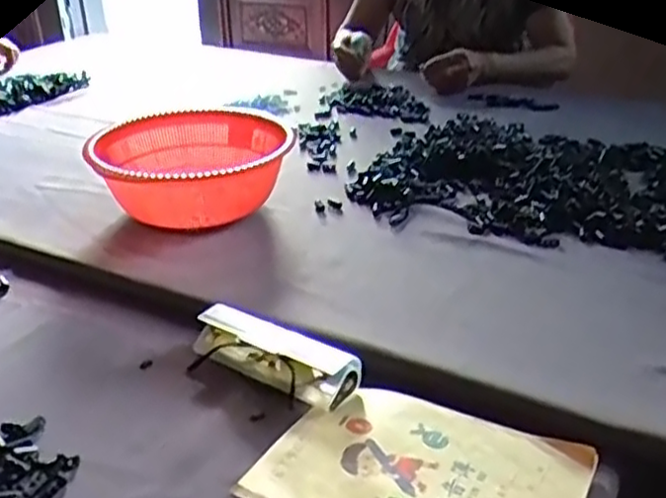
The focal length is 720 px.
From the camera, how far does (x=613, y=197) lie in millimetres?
820

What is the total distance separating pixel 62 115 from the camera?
1.284m

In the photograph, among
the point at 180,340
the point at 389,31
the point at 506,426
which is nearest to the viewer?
the point at 506,426

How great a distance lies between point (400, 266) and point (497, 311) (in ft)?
0.352

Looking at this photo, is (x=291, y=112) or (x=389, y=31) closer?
(x=291, y=112)

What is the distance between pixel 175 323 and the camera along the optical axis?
0.672 metres

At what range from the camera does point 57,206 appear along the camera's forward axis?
91.0 cm

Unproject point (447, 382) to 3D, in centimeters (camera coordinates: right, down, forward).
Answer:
(9.0, 10.5, 56.4)

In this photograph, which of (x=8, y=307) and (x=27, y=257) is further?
(x=27, y=257)

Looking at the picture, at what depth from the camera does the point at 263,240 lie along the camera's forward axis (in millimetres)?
820

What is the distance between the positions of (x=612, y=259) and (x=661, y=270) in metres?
0.049

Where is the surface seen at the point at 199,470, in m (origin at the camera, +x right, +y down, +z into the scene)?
(-0.096, 0.159, 0.513)

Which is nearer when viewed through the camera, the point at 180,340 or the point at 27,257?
the point at 180,340

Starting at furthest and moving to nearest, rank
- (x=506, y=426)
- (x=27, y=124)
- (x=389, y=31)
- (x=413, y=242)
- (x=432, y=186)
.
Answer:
(x=389, y=31) > (x=27, y=124) > (x=432, y=186) > (x=413, y=242) > (x=506, y=426)

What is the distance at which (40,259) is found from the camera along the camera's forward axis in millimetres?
785

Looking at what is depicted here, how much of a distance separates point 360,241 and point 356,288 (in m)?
0.107

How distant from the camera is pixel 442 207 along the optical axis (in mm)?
854

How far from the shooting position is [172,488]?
1.648ft

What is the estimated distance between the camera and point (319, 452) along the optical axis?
512 mm

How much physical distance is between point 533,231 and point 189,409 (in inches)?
16.50

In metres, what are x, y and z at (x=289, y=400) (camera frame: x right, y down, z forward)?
(-0.035, 0.120, 0.568)

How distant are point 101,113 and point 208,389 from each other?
855mm

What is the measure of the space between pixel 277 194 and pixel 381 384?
1.246ft
